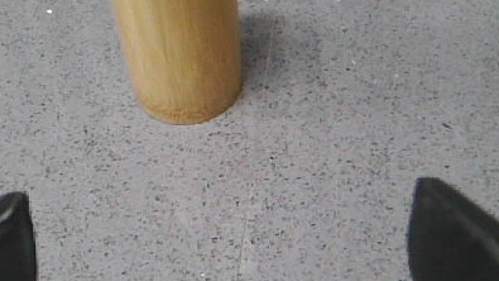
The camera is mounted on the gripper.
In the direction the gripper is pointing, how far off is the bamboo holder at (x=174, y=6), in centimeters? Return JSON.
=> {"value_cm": 23.7}
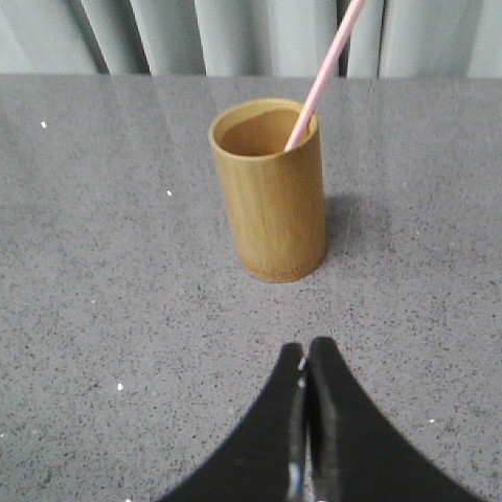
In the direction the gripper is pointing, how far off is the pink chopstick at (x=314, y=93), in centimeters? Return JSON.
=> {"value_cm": 28.4}
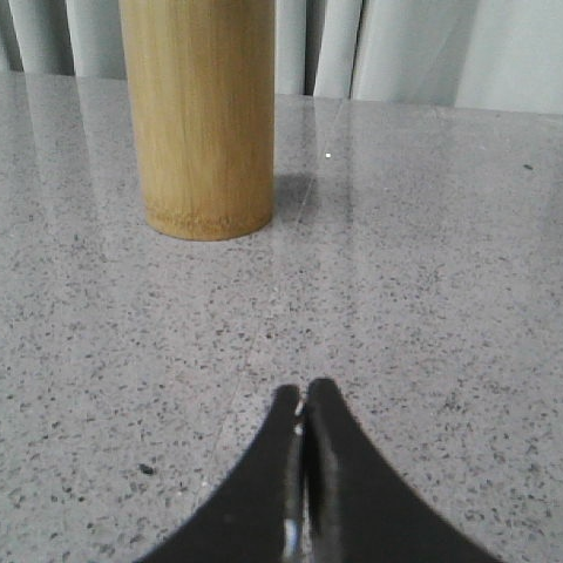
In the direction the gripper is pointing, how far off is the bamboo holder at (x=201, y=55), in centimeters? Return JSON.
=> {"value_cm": 19.6}
